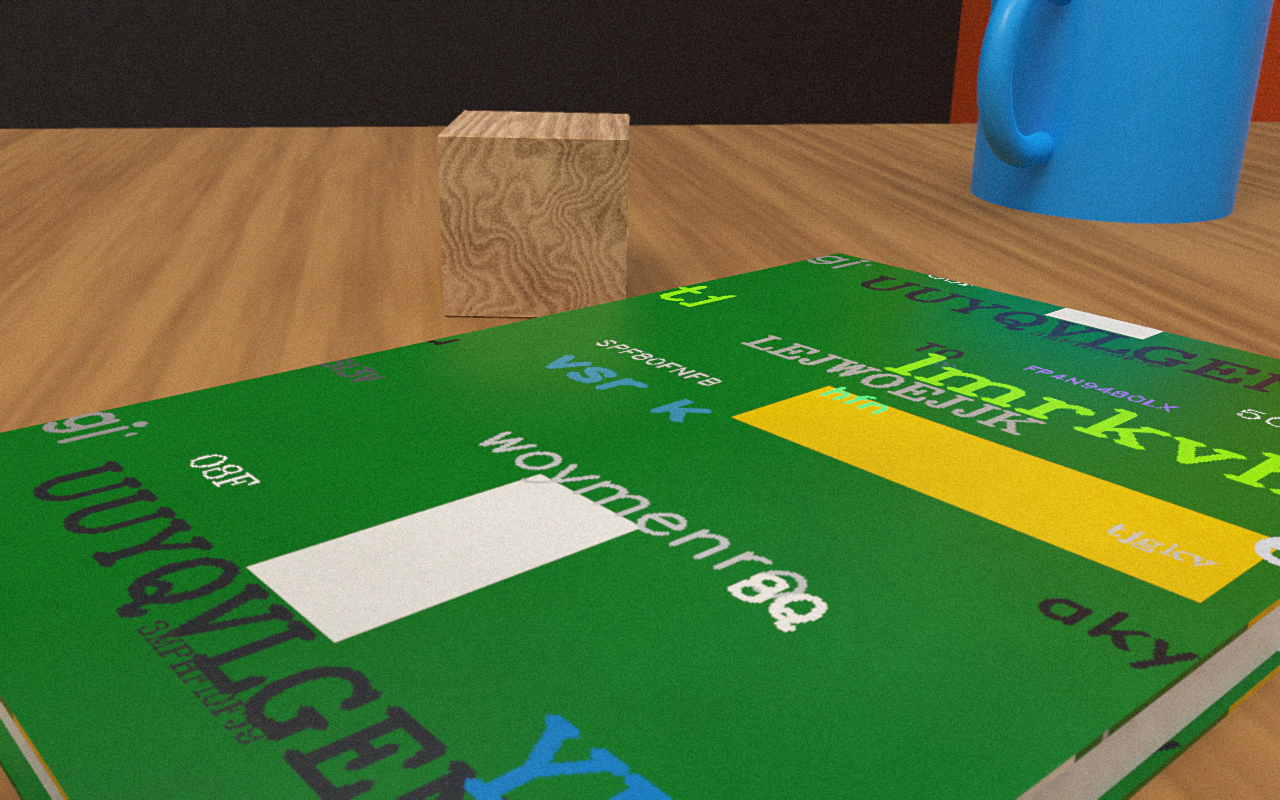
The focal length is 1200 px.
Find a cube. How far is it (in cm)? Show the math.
Pixel: (532, 212)
Endpoints: (440, 215), (627, 215)
Apparent size = 627 − 440 = 187 px
Physical size ≈ 4.0 cm
Distance = focal length × physical size / apparent size = 1200 × 4.0 / 187 = 25.7 cm
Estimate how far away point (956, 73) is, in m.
3.626
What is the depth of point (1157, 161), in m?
0.377
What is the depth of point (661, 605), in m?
0.129
